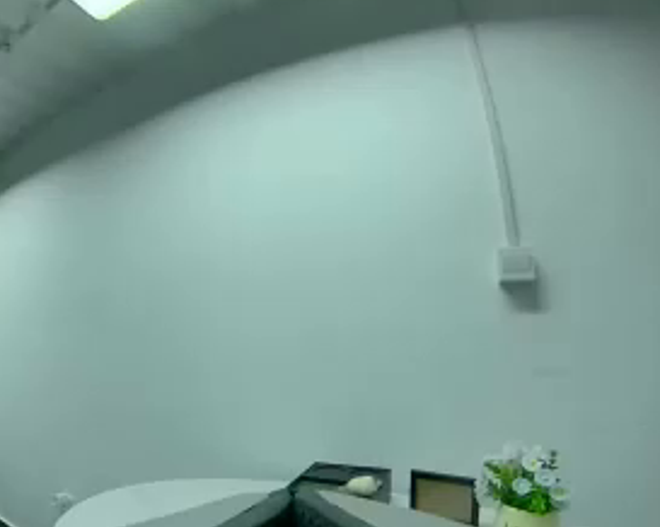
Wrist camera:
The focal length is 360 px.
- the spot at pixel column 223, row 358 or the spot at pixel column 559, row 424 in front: spot at pixel column 559, row 424
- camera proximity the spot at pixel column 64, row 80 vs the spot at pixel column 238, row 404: spot at pixel column 238, row 404
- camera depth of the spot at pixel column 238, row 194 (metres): 1.26
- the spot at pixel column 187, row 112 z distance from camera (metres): 1.47
